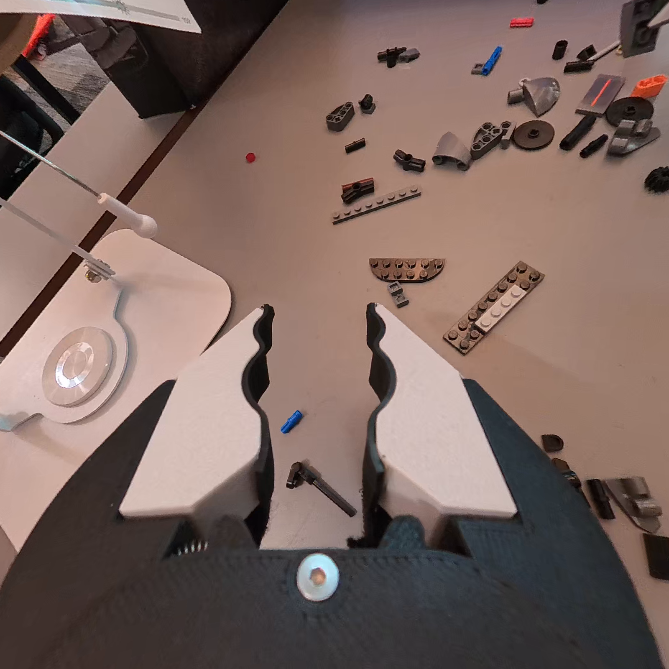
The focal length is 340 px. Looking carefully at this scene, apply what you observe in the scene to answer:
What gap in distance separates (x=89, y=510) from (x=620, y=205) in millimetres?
276

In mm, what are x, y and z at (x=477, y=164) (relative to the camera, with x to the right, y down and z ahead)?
(97, -116, 238)

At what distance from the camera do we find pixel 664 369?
169 millimetres

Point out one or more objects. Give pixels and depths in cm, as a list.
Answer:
- brick [638, 29]: 18.9 cm
- long grey plate [375, 205]: 24.2 cm
- small blue pin [291, 422]: 19.7 cm
- dark half-round plate [408, 269]: 21.9 cm

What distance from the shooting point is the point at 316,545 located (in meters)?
0.17

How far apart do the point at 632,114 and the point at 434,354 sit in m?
0.24

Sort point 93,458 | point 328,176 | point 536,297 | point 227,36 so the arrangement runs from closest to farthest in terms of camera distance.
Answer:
1. point 93,458
2. point 536,297
3. point 328,176
4. point 227,36

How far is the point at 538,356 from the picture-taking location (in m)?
0.18

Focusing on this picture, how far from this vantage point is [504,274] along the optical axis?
20.5cm

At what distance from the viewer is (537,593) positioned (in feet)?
0.17

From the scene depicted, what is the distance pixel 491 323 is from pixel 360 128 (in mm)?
193

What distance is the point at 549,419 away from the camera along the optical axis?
17.3 cm

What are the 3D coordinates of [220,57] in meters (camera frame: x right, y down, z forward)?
(-0.115, -0.279, 0.342)

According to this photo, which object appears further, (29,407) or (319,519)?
(29,407)

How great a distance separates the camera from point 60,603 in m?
0.05

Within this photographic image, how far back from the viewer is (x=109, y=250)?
0.961ft

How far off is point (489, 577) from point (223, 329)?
22.0cm

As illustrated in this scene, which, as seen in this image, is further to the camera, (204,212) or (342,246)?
(204,212)
